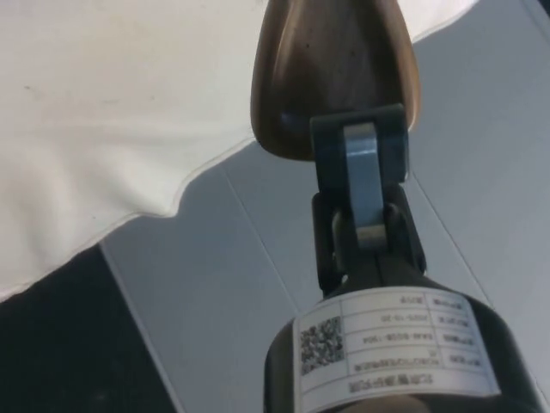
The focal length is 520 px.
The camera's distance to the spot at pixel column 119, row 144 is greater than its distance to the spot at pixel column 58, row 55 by 142 mm.
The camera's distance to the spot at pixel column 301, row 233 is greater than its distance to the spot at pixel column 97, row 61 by 634 mm.
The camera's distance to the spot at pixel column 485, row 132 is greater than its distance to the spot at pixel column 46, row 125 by 570 mm.
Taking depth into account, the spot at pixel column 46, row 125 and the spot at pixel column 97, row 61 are 71 mm apart.
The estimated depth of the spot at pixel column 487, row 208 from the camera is 948 mm.
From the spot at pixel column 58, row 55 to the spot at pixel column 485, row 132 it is 810 mm.
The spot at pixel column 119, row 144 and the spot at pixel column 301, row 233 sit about 554 mm from each other.
